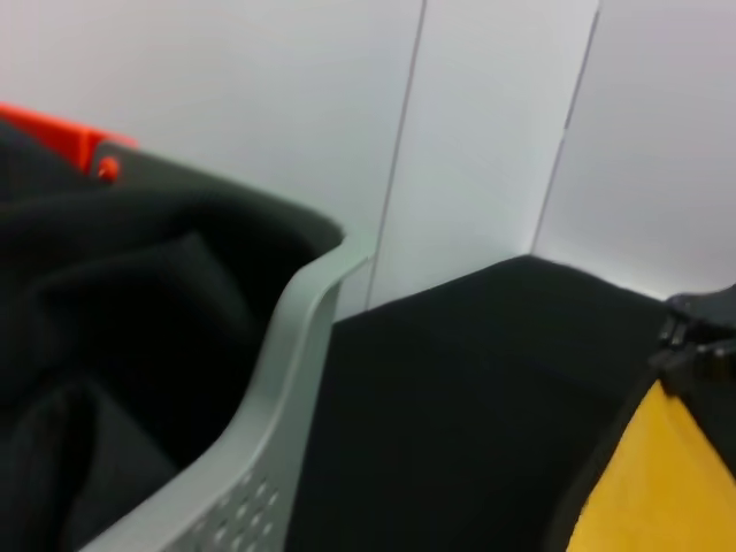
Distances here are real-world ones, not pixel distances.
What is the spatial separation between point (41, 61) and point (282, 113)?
174 millimetres

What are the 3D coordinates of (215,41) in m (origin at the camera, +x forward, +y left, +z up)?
(0.442, 0.091, 0.149)

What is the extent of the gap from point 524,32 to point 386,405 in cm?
43.1

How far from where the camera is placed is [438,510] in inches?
16.61

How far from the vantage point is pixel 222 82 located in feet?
1.498

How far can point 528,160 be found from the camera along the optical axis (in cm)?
85.5

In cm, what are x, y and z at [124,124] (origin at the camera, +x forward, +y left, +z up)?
(41.7, 13.9, 9.2)

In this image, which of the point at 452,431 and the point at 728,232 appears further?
the point at 728,232

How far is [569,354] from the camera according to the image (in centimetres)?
68.1

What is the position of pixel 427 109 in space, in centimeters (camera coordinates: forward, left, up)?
(64.3, -6.1, 15.6)

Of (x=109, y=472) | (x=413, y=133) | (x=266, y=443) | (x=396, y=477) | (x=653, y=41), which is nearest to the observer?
(x=109, y=472)

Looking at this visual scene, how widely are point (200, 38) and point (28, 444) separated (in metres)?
0.352

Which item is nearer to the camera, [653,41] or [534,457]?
[534,457]

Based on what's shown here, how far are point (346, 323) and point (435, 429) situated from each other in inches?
6.88

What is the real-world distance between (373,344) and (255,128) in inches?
8.84

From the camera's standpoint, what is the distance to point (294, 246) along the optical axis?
0.622 ft

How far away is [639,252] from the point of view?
89.6 cm

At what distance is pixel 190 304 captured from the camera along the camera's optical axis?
0.175m

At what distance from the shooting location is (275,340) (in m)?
0.165

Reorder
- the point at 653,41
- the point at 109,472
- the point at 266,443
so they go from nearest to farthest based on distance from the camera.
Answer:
the point at 109,472
the point at 266,443
the point at 653,41

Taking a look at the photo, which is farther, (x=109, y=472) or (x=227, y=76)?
(x=227, y=76)

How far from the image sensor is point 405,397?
1.776 feet

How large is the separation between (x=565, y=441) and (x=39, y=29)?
17.11 inches
